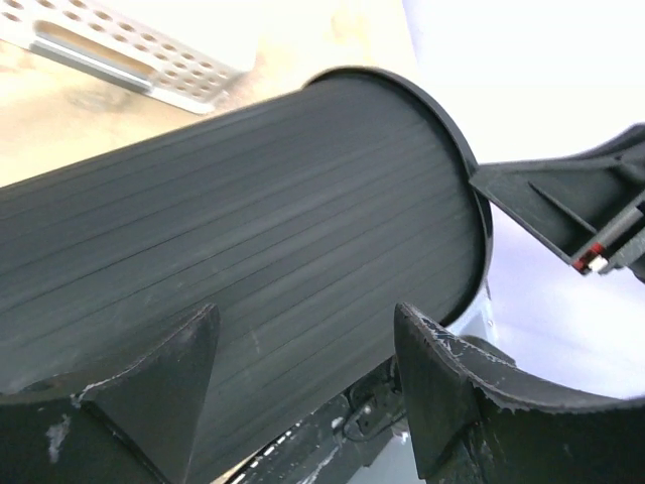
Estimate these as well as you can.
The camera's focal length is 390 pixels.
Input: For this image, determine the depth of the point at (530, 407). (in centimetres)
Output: It's roughly 5.2 cm from the lens.
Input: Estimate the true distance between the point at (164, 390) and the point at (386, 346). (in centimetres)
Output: ~15.4 cm
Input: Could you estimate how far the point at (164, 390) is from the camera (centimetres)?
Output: Roughly 9.6 cm.
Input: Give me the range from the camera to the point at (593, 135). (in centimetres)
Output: About 53.4 cm.
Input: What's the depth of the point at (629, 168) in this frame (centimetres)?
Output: 22.1 cm.
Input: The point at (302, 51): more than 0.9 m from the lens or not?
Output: no
